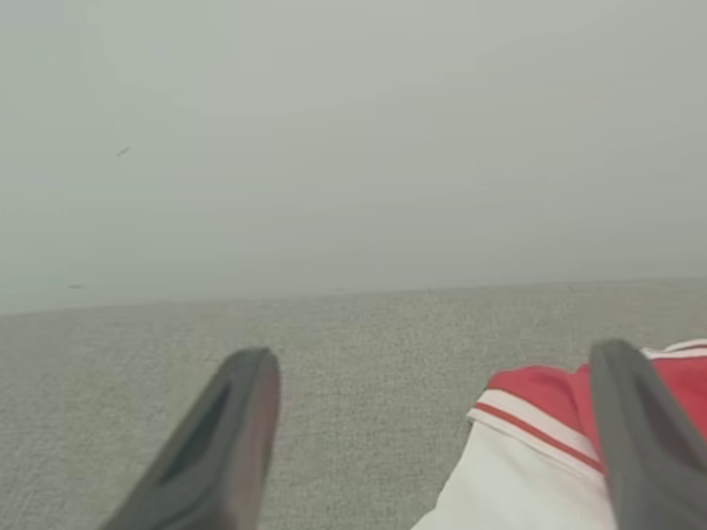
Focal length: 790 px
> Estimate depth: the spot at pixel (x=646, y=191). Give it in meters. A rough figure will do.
Approx. 0.60 m.
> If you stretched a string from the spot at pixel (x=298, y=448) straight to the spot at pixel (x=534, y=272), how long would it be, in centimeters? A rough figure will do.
Approx. 35 cm.
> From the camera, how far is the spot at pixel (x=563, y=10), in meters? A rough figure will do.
Approx. 0.54 m.
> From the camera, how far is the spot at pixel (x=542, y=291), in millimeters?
Approx. 460 mm.
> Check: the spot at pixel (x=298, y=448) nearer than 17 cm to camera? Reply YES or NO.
NO.
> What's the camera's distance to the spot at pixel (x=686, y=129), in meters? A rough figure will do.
Approx. 0.57 m.
